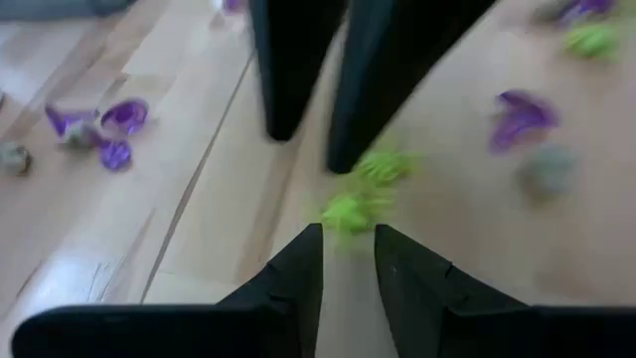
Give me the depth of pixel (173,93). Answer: approximately 18.0 centimetres
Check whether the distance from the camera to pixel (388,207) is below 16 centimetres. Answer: yes
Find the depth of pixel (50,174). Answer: approximately 16.1 centimetres
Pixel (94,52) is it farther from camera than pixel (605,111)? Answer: yes
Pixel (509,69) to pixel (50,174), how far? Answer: approximately 23.0 centimetres
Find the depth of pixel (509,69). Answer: approximately 14.8 centimetres
